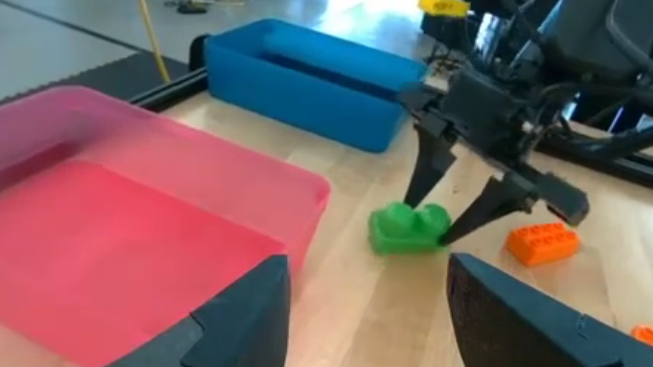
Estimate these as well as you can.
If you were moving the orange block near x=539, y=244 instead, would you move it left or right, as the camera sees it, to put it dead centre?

left

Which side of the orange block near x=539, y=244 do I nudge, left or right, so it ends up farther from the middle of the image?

left

